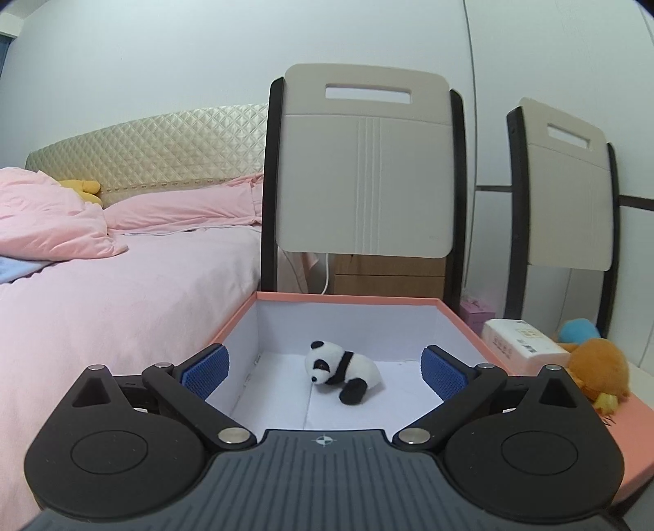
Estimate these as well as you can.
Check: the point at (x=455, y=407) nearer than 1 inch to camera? no
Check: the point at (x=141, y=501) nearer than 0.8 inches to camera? no
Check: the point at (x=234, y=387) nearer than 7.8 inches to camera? no
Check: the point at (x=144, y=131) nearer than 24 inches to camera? no
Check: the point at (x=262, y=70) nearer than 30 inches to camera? no
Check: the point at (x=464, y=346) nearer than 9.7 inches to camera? no
